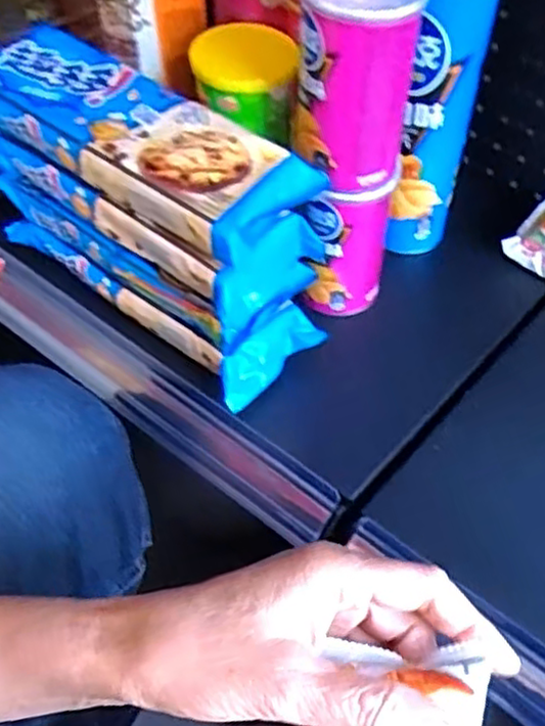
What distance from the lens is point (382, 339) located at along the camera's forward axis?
74.0 cm

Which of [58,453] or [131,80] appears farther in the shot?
[131,80]

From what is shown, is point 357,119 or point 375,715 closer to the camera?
point 375,715

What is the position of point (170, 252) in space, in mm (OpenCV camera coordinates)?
(-60, -64, 451)

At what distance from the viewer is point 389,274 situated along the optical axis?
722mm

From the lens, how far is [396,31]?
16.26 inches

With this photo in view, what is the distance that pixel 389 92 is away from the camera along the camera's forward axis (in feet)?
1.459

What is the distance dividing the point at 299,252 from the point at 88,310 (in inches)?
7.16

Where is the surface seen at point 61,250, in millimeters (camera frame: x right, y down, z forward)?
(-151, -79, 555)

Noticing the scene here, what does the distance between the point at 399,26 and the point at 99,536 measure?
0.330m

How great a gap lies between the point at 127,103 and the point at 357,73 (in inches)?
5.45

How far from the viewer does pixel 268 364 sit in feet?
1.672

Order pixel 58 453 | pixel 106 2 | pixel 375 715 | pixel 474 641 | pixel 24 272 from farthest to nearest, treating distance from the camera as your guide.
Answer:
pixel 24 272 → pixel 106 2 → pixel 58 453 → pixel 474 641 → pixel 375 715

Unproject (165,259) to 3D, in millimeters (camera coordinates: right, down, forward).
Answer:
(-65, -61, 462)

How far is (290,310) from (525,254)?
214 mm

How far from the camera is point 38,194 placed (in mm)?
529

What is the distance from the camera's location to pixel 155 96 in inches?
18.35

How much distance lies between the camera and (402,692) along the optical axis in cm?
24.5

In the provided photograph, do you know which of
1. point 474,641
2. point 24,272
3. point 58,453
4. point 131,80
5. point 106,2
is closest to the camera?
point 474,641

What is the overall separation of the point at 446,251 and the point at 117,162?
0.369 m

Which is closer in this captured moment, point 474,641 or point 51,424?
point 474,641

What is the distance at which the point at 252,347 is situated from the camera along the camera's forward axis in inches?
19.57

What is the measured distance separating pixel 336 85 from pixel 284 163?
52 mm
